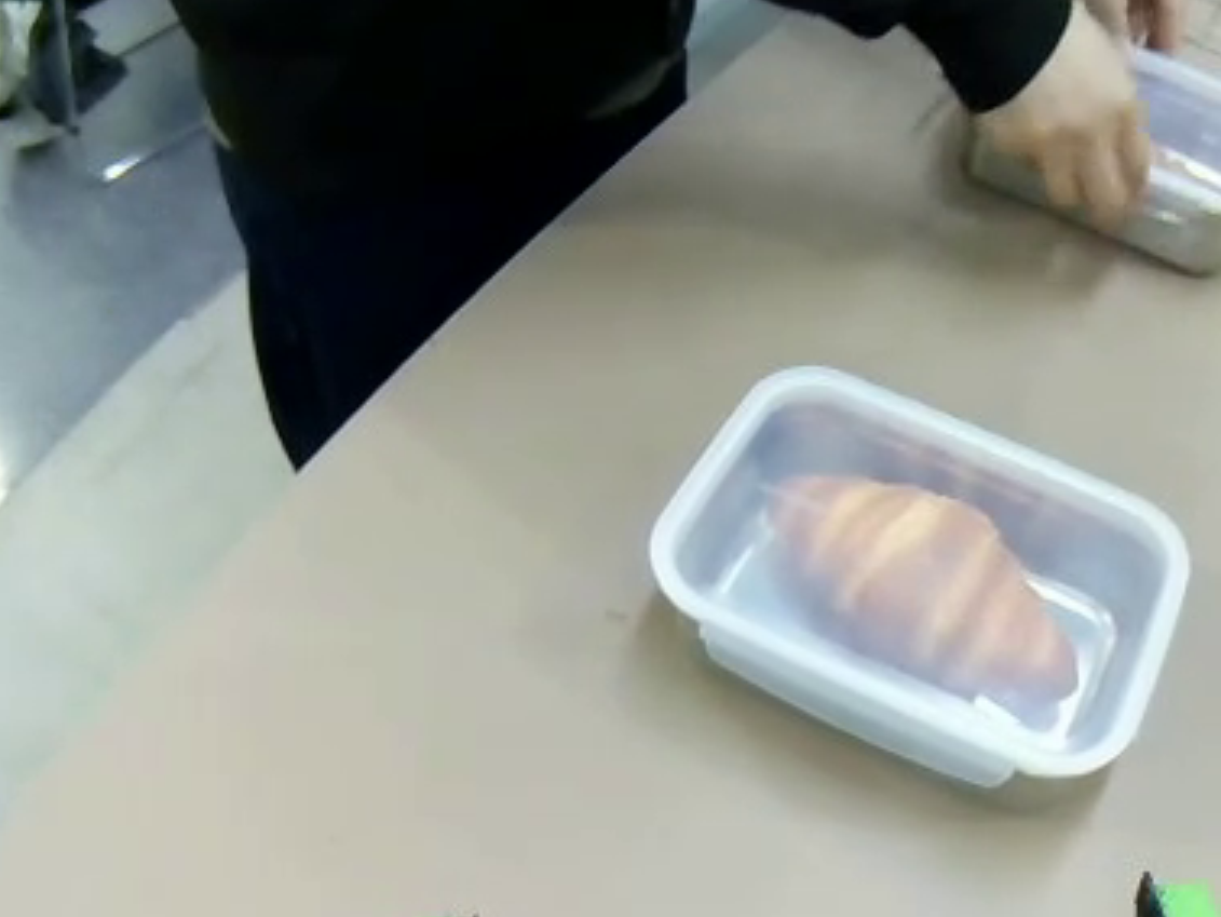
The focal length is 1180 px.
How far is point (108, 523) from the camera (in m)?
1.570
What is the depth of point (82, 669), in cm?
143.9
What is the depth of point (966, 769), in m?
0.435
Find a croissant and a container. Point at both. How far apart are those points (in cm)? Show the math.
Croissant: at (911, 575), depth ≈ 45.8 cm
Container: at (1099, 552), depth ≈ 47.1 cm
Difference across the image ≈ 8.0 cm
Depth difference = 47.1 − 45.8 = 1.3 cm
Distance = √(difference across the image² + depth difference²) = √(8.0² + 1.3²) = 8.1 cm
